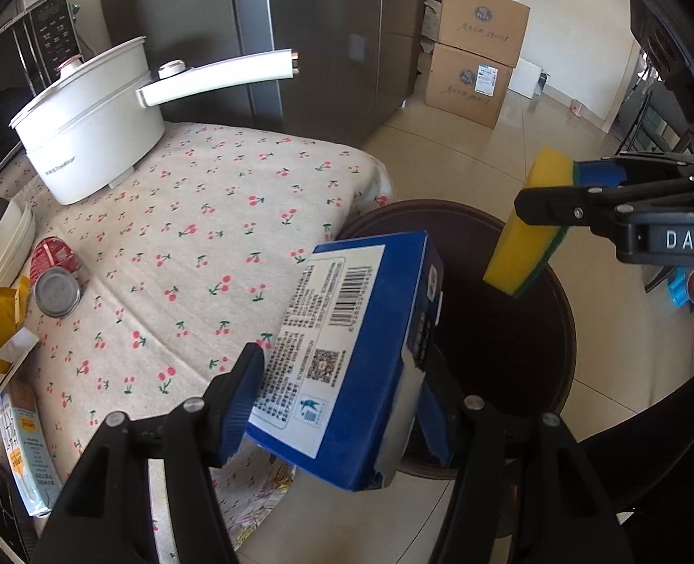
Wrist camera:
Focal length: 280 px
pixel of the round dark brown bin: (561, 338)
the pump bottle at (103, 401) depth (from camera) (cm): Not in this picture.
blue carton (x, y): (345, 347)
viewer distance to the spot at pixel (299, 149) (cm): 28
